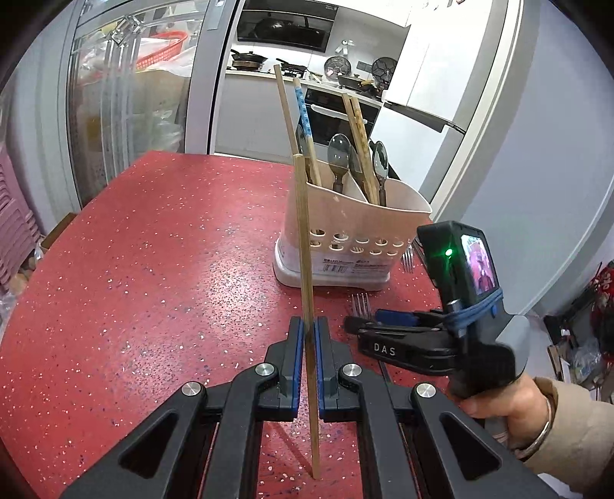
For this image, determine the depth of the surface at <171, 293>.
Around 0.226 m
What distance separates the surface at <232, 225> from the camera?
Around 0.332 m
Verify: the surface at <418, 266> has smaller depth from the camera than the surface at <286, 375>.
No
Compute the depth of the surface at <123, 384> in camera coordinates.
Around 0.141 m
Estimate the true distance between the surface at <123, 384> and the surface at <232, 225>.
Around 0.257 m
What's the camera depth reading for the surface at <210, 303>?
Around 0.232 m
What's the straight distance from the surface at <363, 457> over to the surface at <286, 375>?
Around 0.039 m
